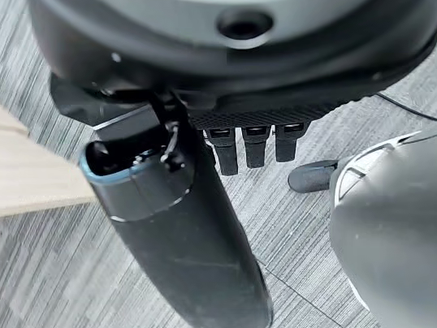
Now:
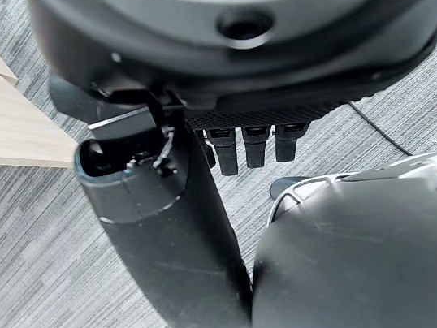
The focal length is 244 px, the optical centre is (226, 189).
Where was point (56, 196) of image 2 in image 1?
[85, 231]
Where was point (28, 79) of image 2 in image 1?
[39, 127]
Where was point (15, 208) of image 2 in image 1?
[49, 251]
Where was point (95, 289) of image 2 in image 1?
[139, 314]
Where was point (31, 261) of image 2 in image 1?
[73, 299]
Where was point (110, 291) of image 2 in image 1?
[153, 314]
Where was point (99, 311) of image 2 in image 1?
out of view
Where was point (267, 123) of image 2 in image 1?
on the gripper
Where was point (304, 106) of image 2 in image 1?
on the gripper
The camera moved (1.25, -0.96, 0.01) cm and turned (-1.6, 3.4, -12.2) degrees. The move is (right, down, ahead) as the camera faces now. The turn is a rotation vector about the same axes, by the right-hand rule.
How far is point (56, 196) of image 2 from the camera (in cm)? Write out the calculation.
Match in image 1: (85, 231)
Lens distortion: small
Corrected for the turn = (85, 231) rotated by (1.6, -3.4, 12.2) degrees = (60, 192)
Shift in x = 60 - 56 = 4 px, too small to triangulate
Estimated depth ≈ 73.3 cm
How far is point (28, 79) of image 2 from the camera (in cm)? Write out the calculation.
Match in image 1: (39, 127)
Lens distortion: small
Corrected for the turn = (39, 127) rotated by (1.6, -3.4, 12.2) degrees = (32, 75)
Shift in x = 32 - 28 = 4 px, too small to triangulate
Estimated depth ≈ 72.3 cm
